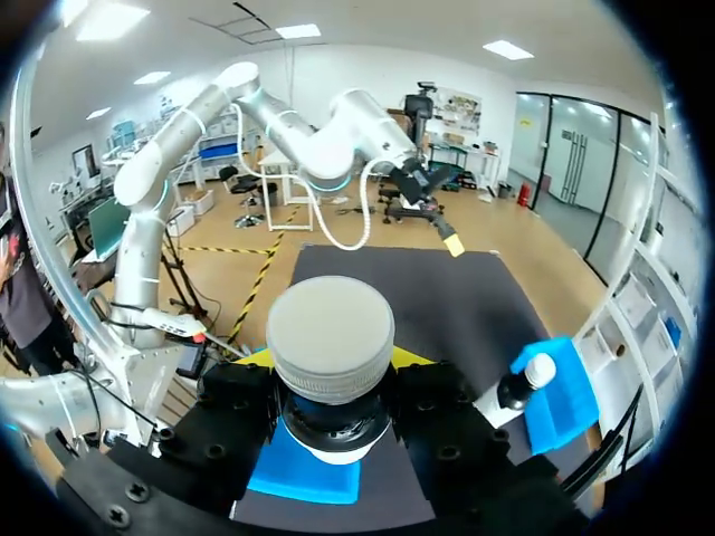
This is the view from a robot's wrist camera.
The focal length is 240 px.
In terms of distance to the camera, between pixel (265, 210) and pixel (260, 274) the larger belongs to pixel (265, 210).
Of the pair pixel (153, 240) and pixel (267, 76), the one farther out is pixel (267, 76).
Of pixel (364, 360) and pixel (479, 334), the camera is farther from pixel (479, 334).
